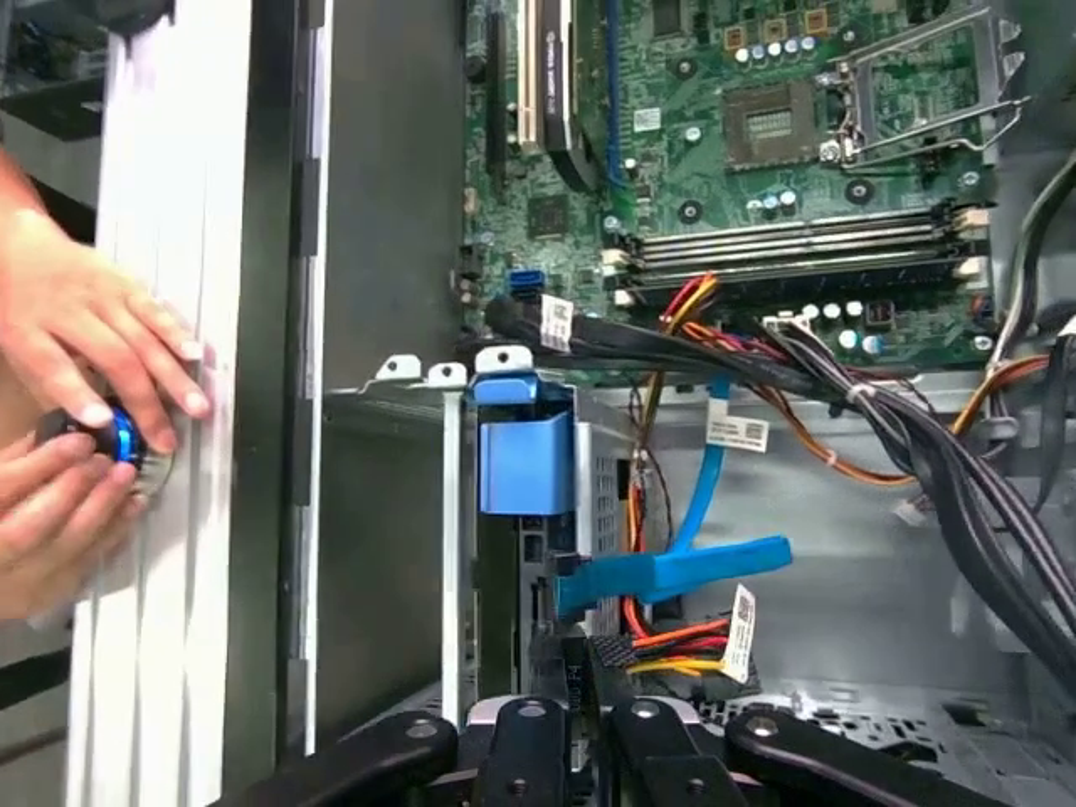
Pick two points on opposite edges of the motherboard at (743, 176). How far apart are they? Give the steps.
Physical size ≈ 25.1 cm
Endpoints: (466, 164), (992, 188)
Size in the image = √((992 − 466)² + (188 − 164)²) = 527 px
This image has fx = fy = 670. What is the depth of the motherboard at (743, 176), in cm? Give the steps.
Depth = focal length × physical size / size in the image = 670 × 25.1 / 527 = 31.9 cm
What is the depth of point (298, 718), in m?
0.191
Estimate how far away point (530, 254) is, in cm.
34.5
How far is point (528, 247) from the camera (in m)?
0.346
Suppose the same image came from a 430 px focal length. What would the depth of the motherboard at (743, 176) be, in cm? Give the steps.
Depth = focal length × physical size / size in the image = 430 × 25.1 / 527 = 20.5 cm
